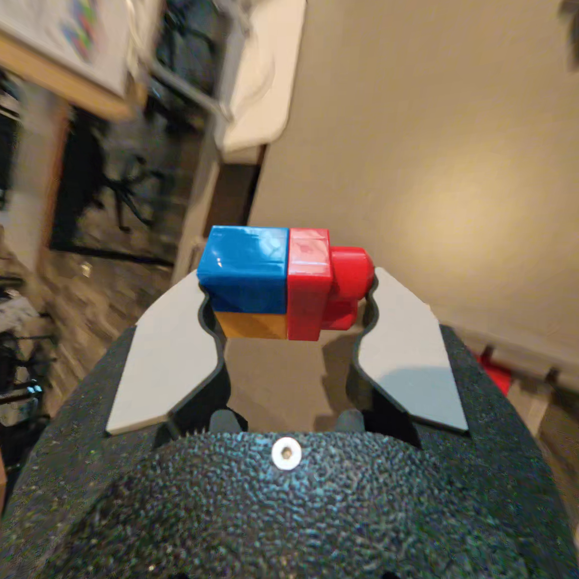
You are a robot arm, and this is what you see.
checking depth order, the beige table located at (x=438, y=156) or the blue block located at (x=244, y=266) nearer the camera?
the blue block
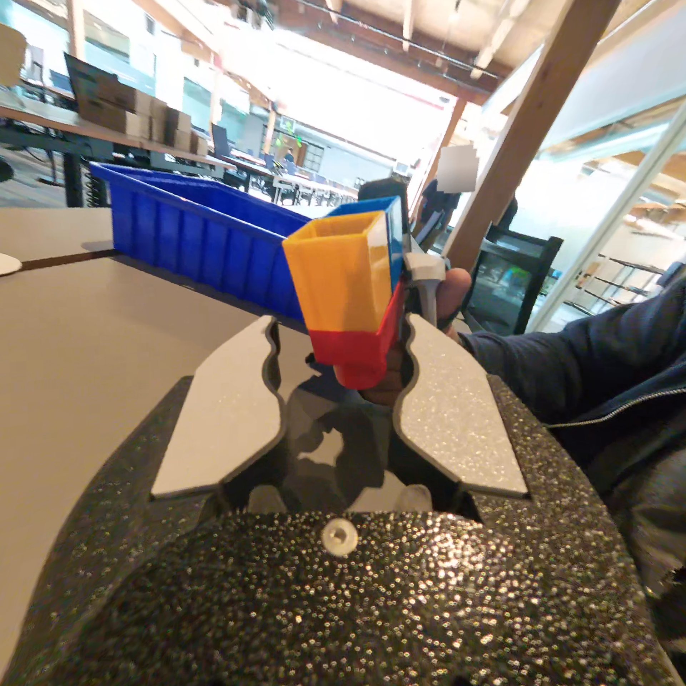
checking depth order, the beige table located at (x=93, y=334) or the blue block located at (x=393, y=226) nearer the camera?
the blue block
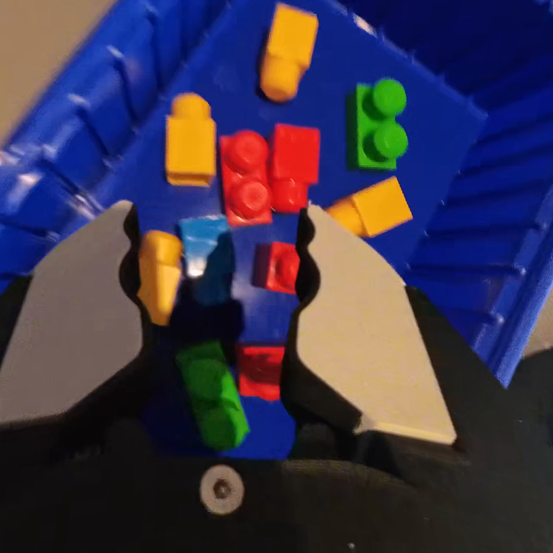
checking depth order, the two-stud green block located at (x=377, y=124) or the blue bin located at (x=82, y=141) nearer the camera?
the blue bin
